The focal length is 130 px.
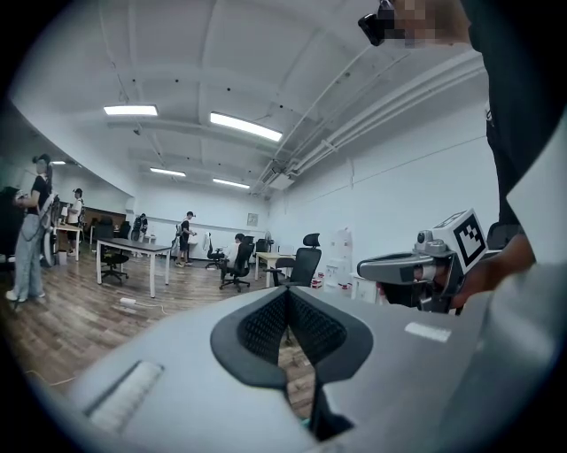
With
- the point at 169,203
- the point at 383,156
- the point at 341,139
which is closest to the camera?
the point at 383,156

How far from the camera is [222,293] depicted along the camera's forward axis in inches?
87.98

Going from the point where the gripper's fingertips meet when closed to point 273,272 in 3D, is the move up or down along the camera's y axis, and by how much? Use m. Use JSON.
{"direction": "down", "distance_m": 0.611}

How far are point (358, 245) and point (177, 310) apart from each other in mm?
2831

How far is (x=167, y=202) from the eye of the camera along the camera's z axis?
13.900 ft

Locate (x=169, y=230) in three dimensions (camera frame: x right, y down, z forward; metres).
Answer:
(-4.554, 0.242, 4.258)

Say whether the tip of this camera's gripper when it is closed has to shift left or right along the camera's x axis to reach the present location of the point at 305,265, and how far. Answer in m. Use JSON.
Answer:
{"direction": "right", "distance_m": 0.233}

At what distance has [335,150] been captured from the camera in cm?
215.5

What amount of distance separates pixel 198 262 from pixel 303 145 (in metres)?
5.202

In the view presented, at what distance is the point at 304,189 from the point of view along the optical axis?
362.2cm

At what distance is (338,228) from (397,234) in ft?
3.428

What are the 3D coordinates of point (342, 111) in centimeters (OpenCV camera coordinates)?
(113.3, -227.9, 211.2)

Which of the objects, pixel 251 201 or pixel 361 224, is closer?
pixel 361 224

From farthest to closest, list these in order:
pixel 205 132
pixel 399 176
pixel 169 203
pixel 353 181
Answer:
pixel 169 203
pixel 205 132
pixel 353 181
pixel 399 176

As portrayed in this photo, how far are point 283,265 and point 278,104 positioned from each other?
10.166ft

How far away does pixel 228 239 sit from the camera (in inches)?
208.42

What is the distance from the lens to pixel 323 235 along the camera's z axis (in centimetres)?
271.8

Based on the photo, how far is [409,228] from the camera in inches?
52.17

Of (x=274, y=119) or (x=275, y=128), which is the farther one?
(x=275, y=128)

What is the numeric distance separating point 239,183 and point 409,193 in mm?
4418

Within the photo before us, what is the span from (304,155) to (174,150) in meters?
3.937

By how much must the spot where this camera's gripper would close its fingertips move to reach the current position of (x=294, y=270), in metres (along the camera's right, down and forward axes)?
(0.107, 0.586, 1.682)

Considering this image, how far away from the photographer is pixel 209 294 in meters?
2.093

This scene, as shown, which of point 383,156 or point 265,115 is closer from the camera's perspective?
point 383,156

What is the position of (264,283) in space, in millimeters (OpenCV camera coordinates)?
(-540, 1473, 3129)

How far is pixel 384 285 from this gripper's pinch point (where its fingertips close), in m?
0.155

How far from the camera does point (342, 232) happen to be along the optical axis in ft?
6.875
